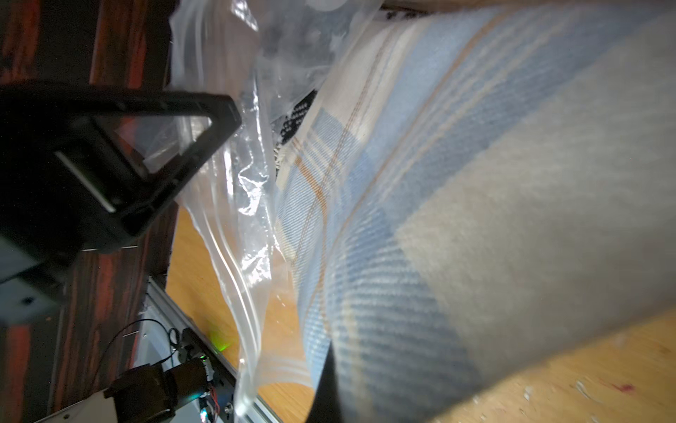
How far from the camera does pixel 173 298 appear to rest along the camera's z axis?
0.562 metres

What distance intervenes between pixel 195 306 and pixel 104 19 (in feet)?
1.813

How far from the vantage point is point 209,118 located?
122mm

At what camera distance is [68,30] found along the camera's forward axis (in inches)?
16.62

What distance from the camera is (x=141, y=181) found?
10.9 cm

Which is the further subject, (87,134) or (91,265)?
(91,265)

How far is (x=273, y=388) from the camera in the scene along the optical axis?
0.372 meters

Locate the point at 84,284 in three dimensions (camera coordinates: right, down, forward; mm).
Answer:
(-570, 154, 527)

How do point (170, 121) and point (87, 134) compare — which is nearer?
point (87, 134)

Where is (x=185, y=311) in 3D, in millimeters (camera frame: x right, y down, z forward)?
(-346, 211, 530)

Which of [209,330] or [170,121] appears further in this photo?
[209,330]

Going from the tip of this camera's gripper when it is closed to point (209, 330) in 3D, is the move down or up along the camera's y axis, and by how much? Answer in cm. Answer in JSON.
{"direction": "down", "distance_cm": 17.4}

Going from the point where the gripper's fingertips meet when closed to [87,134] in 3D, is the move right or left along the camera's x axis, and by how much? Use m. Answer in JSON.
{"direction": "left", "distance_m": 0.100}

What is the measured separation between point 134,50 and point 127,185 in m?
0.595

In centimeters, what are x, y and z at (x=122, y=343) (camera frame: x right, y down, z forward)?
(-57.2, 32.7, 62.2)

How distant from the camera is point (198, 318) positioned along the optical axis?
498 millimetres

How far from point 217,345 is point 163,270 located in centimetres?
32.3

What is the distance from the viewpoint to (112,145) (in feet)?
0.328

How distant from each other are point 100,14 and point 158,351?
680 mm

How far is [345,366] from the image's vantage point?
0.070 meters

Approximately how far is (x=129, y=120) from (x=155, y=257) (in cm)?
66.4

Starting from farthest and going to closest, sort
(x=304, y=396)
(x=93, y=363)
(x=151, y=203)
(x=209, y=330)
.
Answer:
1. (x=93, y=363)
2. (x=209, y=330)
3. (x=304, y=396)
4. (x=151, y=203)

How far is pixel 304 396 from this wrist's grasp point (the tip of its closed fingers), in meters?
0.320

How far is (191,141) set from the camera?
0.403 feet

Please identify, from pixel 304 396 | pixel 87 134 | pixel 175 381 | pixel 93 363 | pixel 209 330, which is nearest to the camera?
pixel 87 134

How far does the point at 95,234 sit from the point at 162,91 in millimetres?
66

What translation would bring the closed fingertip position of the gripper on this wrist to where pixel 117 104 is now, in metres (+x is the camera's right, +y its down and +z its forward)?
(-0.092, -0.091, 0.002)
